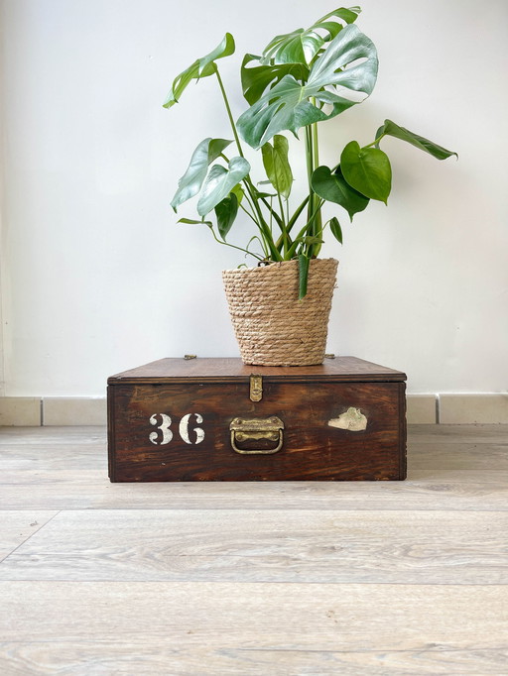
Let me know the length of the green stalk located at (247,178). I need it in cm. 41.7 cm
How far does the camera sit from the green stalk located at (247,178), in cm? 153.9 cm
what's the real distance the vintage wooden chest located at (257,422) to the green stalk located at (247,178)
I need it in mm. 490 mm
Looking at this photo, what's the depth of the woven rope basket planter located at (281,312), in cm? 151.7 cm
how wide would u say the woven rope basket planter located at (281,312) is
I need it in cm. 22.2 cm
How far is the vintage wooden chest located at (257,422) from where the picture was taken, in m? 1.386 m
